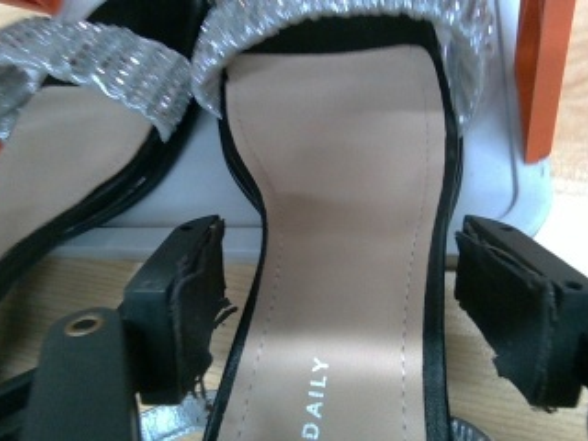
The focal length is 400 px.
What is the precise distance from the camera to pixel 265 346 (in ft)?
0.304

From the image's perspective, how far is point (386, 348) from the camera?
0.087 m

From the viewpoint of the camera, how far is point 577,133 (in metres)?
0.131

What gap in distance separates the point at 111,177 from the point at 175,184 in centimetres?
2.3

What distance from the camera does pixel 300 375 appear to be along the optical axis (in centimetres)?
8.6

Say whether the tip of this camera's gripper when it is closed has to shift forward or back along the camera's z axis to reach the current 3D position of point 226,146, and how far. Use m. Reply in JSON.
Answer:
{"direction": "forward", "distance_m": 0.030}

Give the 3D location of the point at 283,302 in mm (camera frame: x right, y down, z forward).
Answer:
(-2, 20, 98)

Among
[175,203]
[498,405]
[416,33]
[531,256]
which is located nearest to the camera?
[531,256]

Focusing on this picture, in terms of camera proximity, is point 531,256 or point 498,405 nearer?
point 531,256

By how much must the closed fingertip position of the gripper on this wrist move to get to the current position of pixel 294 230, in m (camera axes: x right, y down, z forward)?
(-0.012, -0.003, 0.001)

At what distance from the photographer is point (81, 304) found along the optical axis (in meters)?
0.165

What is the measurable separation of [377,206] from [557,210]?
0.062m

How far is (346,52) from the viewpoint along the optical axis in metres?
0.139

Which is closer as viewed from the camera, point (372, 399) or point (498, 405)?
point (372, 399)

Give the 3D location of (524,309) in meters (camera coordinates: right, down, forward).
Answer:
(0.042, 0.016, 0.070)

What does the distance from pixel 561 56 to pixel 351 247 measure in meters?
0.076

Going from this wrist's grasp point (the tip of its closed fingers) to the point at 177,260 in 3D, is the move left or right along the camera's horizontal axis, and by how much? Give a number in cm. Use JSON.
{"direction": "left", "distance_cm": 3.5}

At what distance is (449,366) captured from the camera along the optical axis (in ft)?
0.390

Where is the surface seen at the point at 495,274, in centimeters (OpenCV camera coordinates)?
(4.0, 1.1, 7.8)

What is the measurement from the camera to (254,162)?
0.437 feet

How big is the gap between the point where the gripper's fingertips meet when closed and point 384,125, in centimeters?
4.1

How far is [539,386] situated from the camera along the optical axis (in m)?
0.069

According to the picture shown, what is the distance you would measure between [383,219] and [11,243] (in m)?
0.128

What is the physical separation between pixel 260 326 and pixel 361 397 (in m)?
0.029

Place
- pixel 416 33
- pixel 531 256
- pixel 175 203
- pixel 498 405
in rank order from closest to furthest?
pixel 531 256 → pixel 498 405 → pixel 416 33 → pixel 175 203

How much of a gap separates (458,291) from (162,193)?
0.383 ft

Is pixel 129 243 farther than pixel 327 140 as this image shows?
Yes
